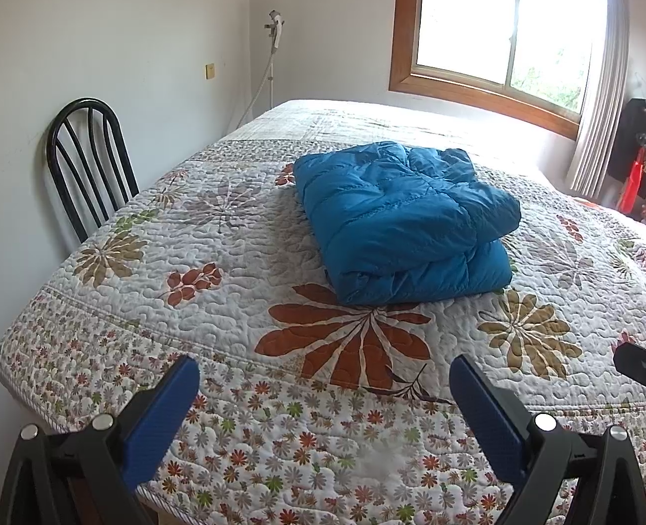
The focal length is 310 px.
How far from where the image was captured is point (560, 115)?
156.5 centimetres

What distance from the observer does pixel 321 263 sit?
1.254ft

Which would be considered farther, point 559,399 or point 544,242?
point 544,242

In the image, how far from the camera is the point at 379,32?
62.04 inches

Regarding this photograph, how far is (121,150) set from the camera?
949 mm

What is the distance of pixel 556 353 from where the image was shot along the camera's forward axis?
0.873 ft

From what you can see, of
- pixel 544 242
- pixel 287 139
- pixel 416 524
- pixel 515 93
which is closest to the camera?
pixel 416 524

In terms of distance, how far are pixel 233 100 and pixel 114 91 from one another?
1008 mm

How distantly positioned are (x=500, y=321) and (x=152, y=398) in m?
0.348

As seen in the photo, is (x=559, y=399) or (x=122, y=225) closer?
(x=559, y=399)

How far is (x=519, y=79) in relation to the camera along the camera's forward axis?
1581 mm

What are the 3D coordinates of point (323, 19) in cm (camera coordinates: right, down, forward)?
(0.5, -162.6, 157.1)

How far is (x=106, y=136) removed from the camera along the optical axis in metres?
0.863

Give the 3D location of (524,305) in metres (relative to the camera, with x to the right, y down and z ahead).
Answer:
(0.257, 0.052, 0.327)

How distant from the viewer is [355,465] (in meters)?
0.195

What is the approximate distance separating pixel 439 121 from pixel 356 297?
1064 mm

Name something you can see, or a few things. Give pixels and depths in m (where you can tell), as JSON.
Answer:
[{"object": "curtain", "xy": [602, 97]}, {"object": "blue puffy jacket", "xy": [403, 227], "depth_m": 0.285}, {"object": "black metal chair", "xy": [89, 162], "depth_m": 0.827}, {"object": "window", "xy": [507, 28]}, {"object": "bed", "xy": [233, 257], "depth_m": 0.391}]

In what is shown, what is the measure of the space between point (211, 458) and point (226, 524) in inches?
2.29
